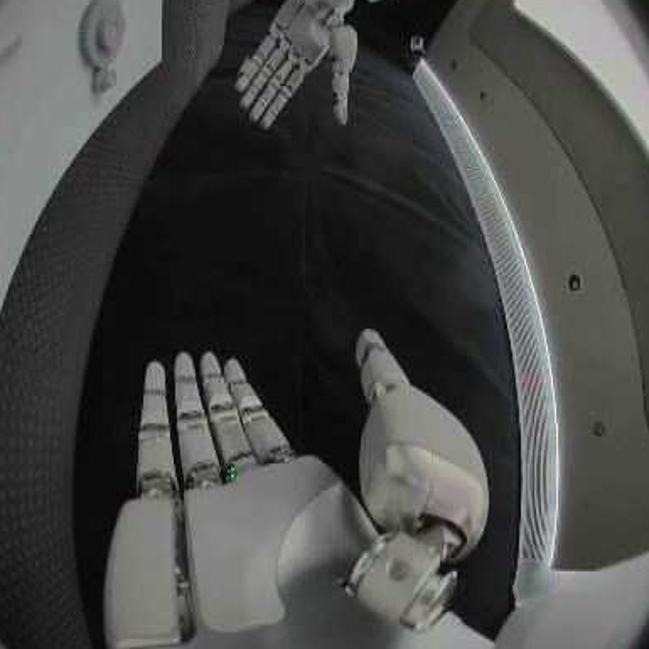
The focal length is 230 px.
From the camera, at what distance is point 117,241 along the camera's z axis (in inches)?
8.07

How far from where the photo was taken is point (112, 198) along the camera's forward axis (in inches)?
6.83

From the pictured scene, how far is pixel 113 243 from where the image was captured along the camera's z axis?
198mm

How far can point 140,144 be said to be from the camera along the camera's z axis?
20.4 centimetres

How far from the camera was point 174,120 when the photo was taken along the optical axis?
0.284 m

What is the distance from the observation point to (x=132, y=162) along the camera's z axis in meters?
0.197
